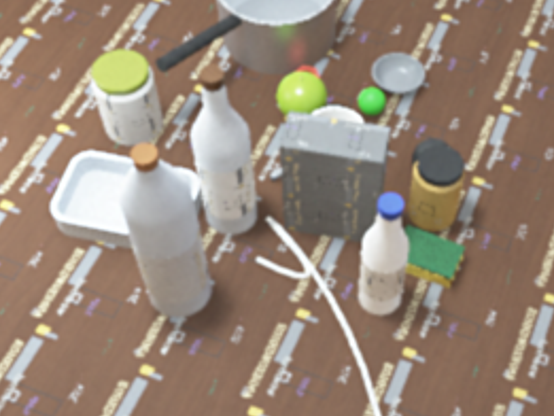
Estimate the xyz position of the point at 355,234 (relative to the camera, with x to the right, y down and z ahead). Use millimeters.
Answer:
(115, 39, 1321)

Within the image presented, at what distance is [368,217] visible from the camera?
4.195 feet

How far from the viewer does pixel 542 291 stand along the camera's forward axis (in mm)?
1275

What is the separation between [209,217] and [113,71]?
257 millimetres

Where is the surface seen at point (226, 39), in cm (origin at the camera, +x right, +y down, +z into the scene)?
(-8.3, -28.0, 154.3)

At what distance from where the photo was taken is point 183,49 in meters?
1.381

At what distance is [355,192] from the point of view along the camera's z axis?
1.236 meters

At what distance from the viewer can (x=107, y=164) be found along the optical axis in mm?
1405

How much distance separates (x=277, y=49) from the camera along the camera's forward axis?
1.484 metres

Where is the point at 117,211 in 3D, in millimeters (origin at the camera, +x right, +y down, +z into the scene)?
(-236, 6, 1381)

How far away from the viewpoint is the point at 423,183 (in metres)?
1.262

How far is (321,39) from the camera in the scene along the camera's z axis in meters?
1.506

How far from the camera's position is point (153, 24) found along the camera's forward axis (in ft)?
5.272
